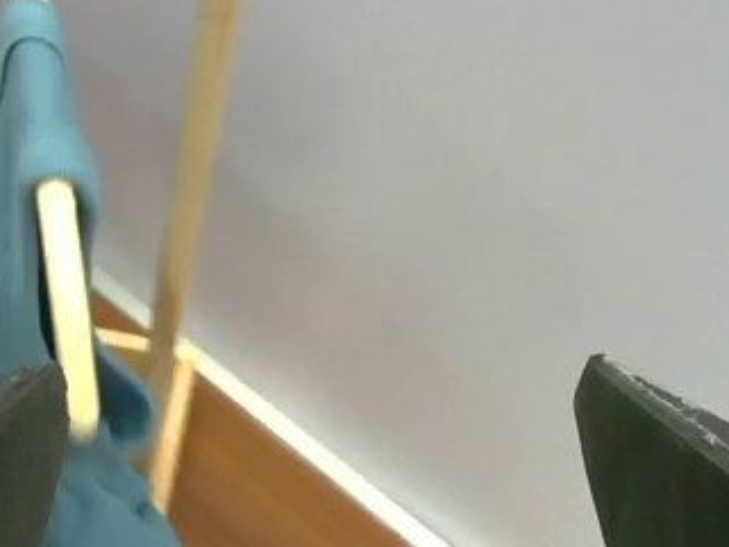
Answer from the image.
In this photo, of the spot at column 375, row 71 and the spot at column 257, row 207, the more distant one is the spot at column 257, row 207.
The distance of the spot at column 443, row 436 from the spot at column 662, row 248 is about 265 mm.
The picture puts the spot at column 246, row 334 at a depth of 823 mm.
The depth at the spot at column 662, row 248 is 553 mm.
